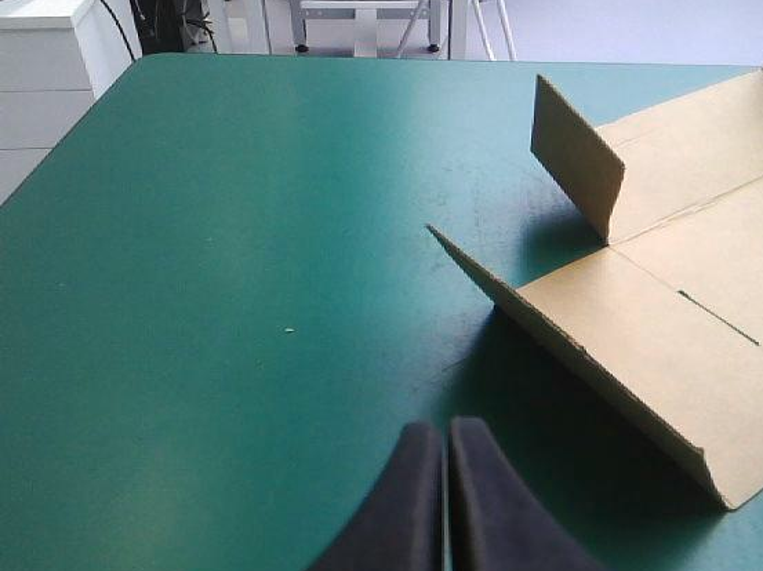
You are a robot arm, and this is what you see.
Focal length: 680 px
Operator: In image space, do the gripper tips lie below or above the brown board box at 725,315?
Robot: below
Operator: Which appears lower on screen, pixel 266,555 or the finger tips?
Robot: pixel 266,555
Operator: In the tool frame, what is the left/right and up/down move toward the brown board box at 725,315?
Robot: 176 millimetres right and 89 millimetres down
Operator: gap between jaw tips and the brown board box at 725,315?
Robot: 343 millimetres
